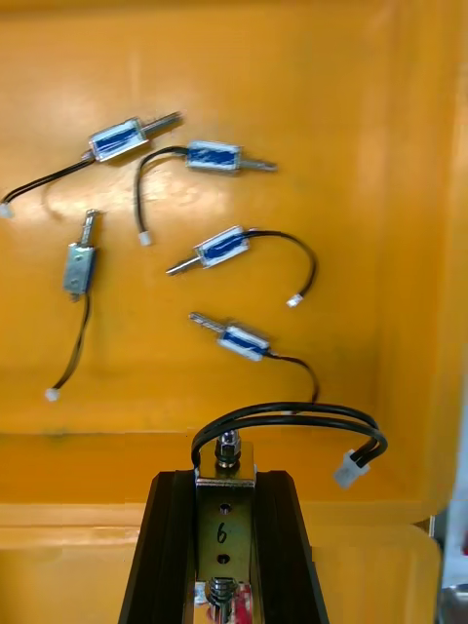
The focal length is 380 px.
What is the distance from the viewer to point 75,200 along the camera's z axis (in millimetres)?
241

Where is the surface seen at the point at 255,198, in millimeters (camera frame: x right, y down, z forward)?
(19, -64, 237)

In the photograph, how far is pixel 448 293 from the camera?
0.181m

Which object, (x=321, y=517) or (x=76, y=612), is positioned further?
(x=76, y=612)

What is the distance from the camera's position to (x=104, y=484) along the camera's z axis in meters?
0.230

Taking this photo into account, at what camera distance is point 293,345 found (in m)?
0.257

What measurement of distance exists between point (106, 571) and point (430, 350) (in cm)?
29.6

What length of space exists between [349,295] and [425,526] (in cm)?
14.0

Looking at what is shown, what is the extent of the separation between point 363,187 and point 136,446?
227 millimetres

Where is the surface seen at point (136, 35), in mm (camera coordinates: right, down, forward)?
(-51, -155, 220)

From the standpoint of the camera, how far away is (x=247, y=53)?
0.722 feet

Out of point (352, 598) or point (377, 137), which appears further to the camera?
point (352, 598)

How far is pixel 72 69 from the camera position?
0.737 feet

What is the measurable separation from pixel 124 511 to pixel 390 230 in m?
0.227

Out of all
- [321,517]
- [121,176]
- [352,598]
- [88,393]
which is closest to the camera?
[321,517]

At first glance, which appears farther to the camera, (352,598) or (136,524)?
(352,598)

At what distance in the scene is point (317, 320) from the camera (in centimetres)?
25.3

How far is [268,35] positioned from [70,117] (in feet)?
0.414

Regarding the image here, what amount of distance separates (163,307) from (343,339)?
12.2 centimetres

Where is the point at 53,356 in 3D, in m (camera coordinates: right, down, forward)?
(-0.119, 0.037, 0.265)

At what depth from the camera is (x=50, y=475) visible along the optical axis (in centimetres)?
23.9

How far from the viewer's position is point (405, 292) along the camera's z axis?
218mm

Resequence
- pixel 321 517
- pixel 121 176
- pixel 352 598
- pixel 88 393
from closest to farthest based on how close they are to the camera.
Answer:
1. pixel 321 517
2. pixel 121 176
3. pixel 88 393
4. pixel 352 598
